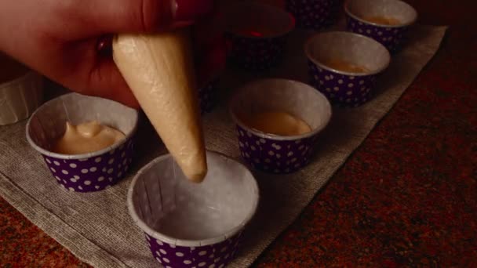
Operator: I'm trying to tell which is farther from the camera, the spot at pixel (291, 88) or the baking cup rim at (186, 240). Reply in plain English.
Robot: The spot at pixel (291, 88) sits farther back.
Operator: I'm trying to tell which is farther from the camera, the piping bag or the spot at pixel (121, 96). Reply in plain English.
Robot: The spot at pixel (121, 96) sits farther back.
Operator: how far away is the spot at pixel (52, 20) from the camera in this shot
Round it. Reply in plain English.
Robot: About 34 centimeters from the camera.
